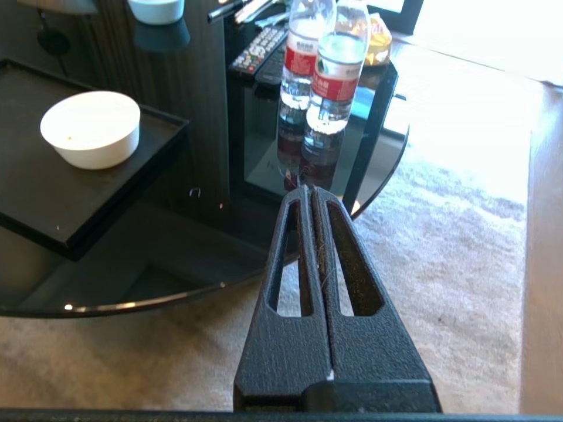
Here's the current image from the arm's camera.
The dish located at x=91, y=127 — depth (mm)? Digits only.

501

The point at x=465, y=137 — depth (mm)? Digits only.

1359

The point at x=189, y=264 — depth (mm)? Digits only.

401

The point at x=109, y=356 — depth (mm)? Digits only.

762

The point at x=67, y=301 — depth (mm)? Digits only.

369

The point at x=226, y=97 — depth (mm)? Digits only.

620

